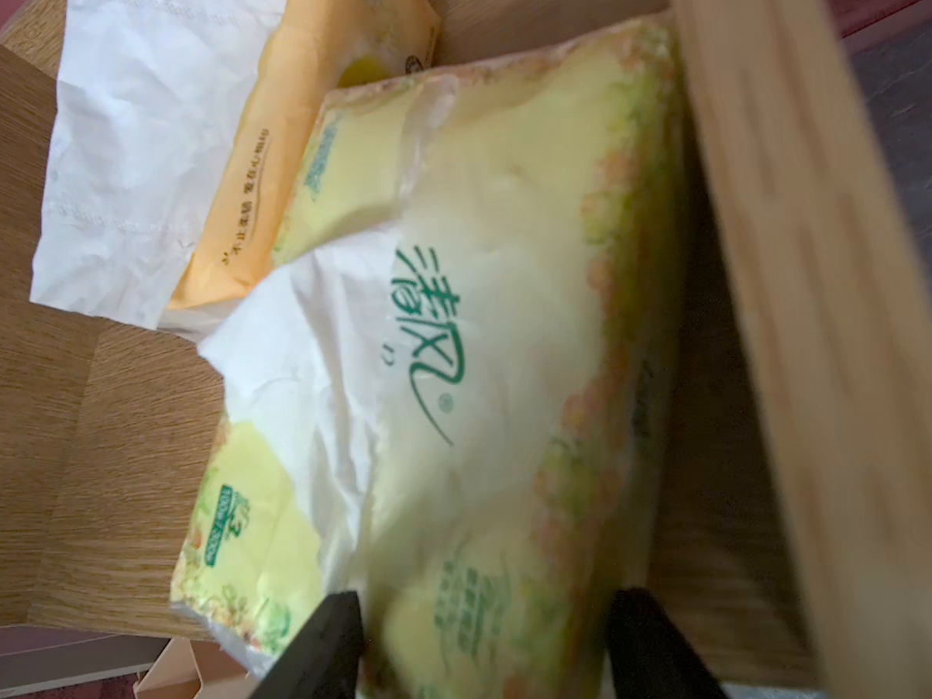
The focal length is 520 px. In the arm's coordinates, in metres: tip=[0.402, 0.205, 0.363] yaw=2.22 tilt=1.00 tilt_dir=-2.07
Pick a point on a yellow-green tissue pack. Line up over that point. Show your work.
Yellow-green tissue pack: at (443, 363)
Going straight down, the gripper lands at: (481, 623)
Offset right in the image ≈ 0.007 m, after correcting for the viewing angle (in raw pixels, the point is left of the landing spot)
Offset up in the image ≈ 0.039 m
Image right, in the arm's axes = (cos(yaw), sin(yaw)) = (cos(2.22), sin(2.22)) = (-0.605, 0.797)
Image up, in the arm's axes = (-sin(yaw), cos(yaw)) = (-0.797, -0.605)
Move = offset right × image right + offset up × image up = 0.007 × (-0.605, 0.797) + 0.039 × (-0.797, -0.605) = (-0.035, -0.018) m
Goal = tip + move = (0.402, 0.205) + (-0.035, -0.018) = (0.367, 0.187) m
Length of the move = √((-0.035)² + (-0.018)²) = 0.039 m
Lined up before the move (within 0.02 m)? 0.039 ≥ 0.02, so no
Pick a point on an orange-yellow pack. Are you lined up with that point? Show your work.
Orange-yellow pack: at (360, 23)
Going straight down, the gripper lands at: (481, 623)
Offset right in the image ≈ -0.033 m
Offset up in the image ≈ 0.150 m
Image right, in the arm's axes = (cos(yaw), sin(yaw)) = (cos(2.22), sin(2.22)) = (-0.605, 0.797)
Image up, in the arm's axes = (-sin(yaw), cos(yaw)) = (-0.797, -0.605)
Move = offset right × image right + offset up × image up = -0.033 × (-0.605, 0.797) + 0.150 × (-0.797, -0.605) = (-0.100, -0.117) m
Goal = tip + move = (0.402, 0.205) + (-0.100, -0.117) = (0.302, 0.088) m
Length of the move = √((-0.100)² + (-0.117)²) = 0.154 m
Lined up (within 0.02 m)? 0.154 ≥ 0.02, so no
